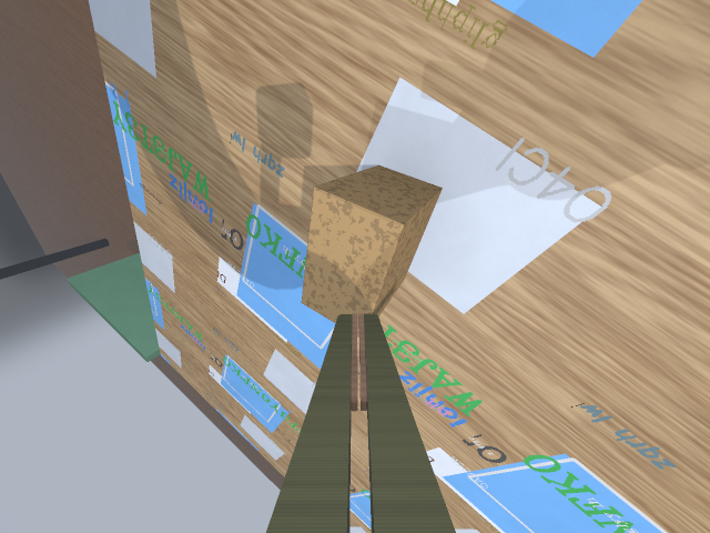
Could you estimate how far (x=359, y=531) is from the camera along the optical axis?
506 mm

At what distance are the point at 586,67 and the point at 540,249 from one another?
0.078m

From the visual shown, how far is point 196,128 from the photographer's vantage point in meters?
0.219

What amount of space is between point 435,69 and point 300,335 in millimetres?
262

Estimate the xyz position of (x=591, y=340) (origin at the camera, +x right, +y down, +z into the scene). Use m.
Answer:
(0.133, 0.042, 0.141)

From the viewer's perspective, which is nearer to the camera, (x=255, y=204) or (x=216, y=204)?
(x=255, y=204)

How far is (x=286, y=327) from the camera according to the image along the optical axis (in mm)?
293

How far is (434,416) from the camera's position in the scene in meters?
0.237

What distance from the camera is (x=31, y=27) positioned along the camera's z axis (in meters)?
1.349

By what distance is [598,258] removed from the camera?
0.123 m

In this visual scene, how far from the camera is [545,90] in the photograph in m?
0.107

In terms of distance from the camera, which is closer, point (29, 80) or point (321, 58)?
point (321, 58)

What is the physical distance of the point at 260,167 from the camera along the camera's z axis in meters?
0.203

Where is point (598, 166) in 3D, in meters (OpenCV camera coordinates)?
(0.106, -0.044, 0.109)

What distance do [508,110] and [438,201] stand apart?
5.1 cm

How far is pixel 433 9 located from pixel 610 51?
0.237 ft

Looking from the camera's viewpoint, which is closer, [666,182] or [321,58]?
[666,182]
